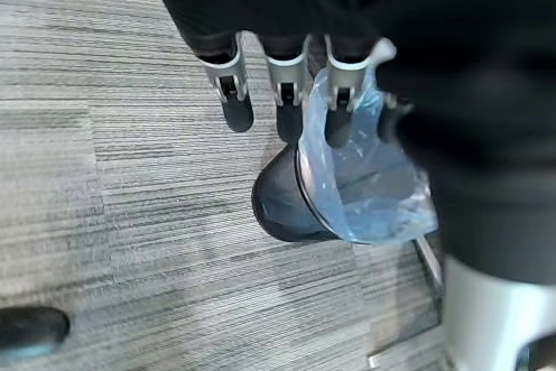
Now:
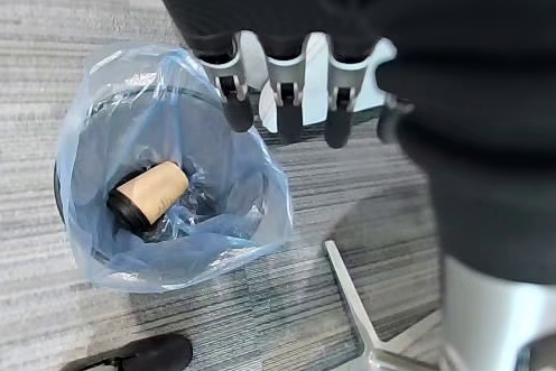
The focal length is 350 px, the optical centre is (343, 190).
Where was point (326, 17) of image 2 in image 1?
on the gripper
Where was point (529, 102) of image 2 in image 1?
on the gripper
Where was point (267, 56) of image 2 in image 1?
on the gripper
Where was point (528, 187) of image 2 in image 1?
on the gripper
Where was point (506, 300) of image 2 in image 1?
on the gripper
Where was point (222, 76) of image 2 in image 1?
on the gripper
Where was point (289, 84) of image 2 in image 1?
on the gripper
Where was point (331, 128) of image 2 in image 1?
on the gripper
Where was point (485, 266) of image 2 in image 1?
on the gripper
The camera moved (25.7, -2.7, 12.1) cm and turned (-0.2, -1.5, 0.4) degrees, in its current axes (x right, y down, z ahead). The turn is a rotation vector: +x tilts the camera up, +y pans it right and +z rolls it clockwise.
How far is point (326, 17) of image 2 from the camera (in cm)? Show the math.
In image 1: it moves with the camera, so can't triangulate
Estimated depth ≈ 7.8 cm
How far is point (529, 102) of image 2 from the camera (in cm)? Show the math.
In image 1: it moves with the camera, so can't triangulate
Estimated depth ≈ 4.7 cm
